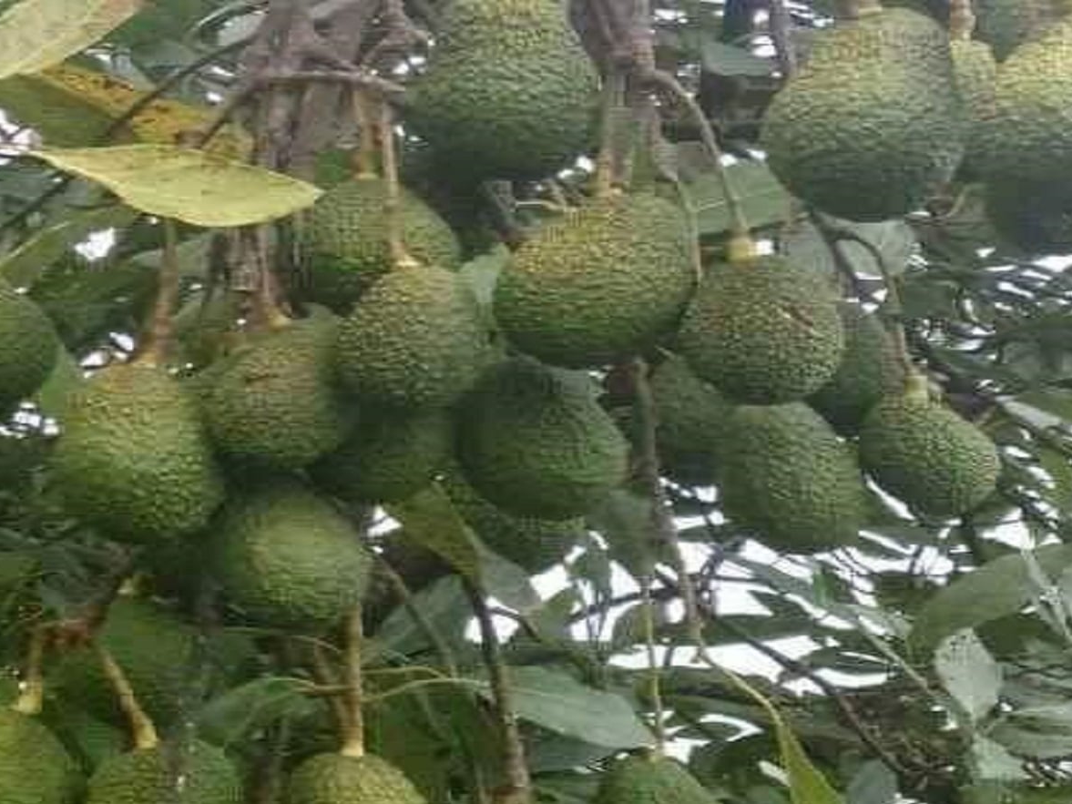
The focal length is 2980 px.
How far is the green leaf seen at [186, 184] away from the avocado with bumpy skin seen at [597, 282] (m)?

0.18

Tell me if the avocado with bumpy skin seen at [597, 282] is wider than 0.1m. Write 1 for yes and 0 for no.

0

